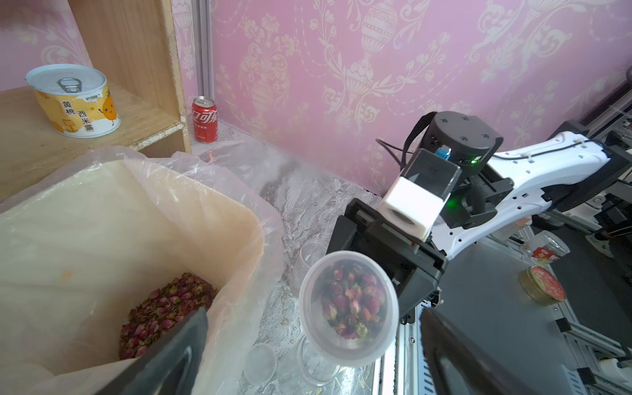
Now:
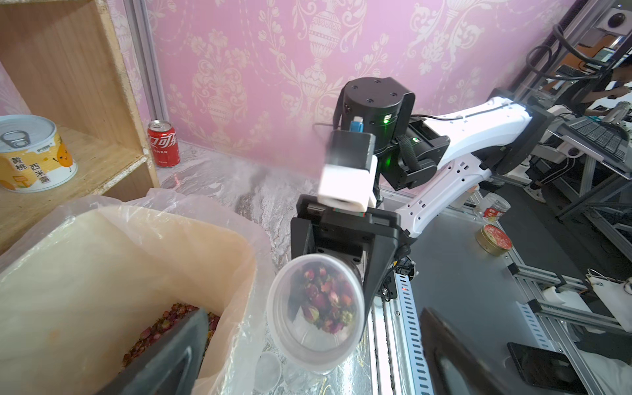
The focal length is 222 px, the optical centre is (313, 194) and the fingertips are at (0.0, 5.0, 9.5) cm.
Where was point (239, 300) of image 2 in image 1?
[238, 281]
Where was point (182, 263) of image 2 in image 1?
[193, 231]
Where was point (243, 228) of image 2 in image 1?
[258, 208]
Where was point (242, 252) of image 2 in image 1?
[251, 232]
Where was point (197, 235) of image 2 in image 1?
[211, 205]
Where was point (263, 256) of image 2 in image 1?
[272, 240]
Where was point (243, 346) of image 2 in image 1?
[232, 330]
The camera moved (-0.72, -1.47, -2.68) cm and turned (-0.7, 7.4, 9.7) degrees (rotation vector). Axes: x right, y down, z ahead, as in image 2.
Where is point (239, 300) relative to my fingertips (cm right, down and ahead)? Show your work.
Same point in image 1: (238, 281)
Lens distortion: small, but non-square pixels can throw off triangulation
Depth by eye ≈ 21.9 cm
Right of the camera ≈ -7.3 cm
Down from the camera ≈ 9.9 cm
From the fingertips = (right, down, depth) − fingertips = (-7.3, 9.9, 21.9) − (0.0, 5.0, 9.5) = (-7.3, 4.9, 12.4) cm
Between the fingers? no
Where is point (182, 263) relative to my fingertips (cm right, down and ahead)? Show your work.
Same point in image 1: (193, 231)
Lens distortion: small
Without the rotation = (193, 231) rotated by (0.7, -7.4, -9.7) degrees = (162, 255)
Parallax in x = 162 − 182 = -20 px
Pixels from centre = 162 − 313 = -151 px
Depth = (focal length × move right − pixels from centre × move ahead) ÷ parallax = (222 × (-0.72) − (-151) × (-2.68)) ÷ (-20) = (-159.84 − 404.68) ÷ (-20) = -564.52 ÷ (-20) = 28.2 cm
Right of the camera ≈ -16.7 cm
Down from the camera ≈ 8.2 cm
From the fingertips = (right, down, depth) − fingertips = (-16.7, 8.2, 28.2) − (0.0, 5.0, 9.5) = (-16.7, 3.2, 18.7) cm
Between the fingers? no
